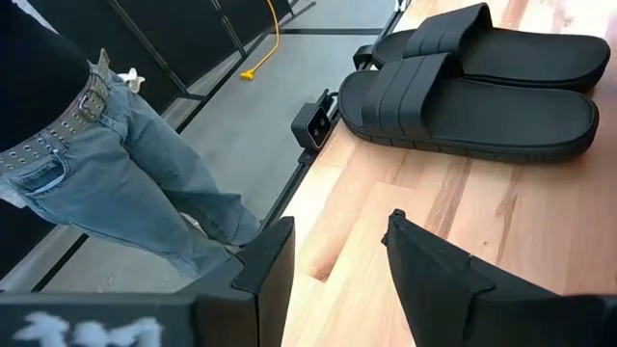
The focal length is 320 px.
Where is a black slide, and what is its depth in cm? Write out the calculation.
Location: (412, 106)
Edge pixels: (341, 88), (596, 124)
Size in the image = √((596 - 341)² + (124 - 88)²) = 258 px
True size ≈ 28.2 cm
Depth = focal length × true size / size in the image = 320 × 28.2 / 258 = 35.0 cm
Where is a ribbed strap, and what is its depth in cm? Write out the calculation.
Location: (438, 37)
Edge pixels: (406, 45), (491, 22)
Size in the image = √((491 - 406)² + (45 - 22)²) = 88 px
True size ≈ 11.4 cm
Depth = focal length × true size / size in the image = 320 × 11.4 / 88 = 41.5 cm
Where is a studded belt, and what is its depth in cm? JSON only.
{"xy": [82, 114], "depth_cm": 65.8}
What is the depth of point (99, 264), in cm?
167.9
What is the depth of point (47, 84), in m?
0.594
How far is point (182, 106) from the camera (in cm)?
220.8
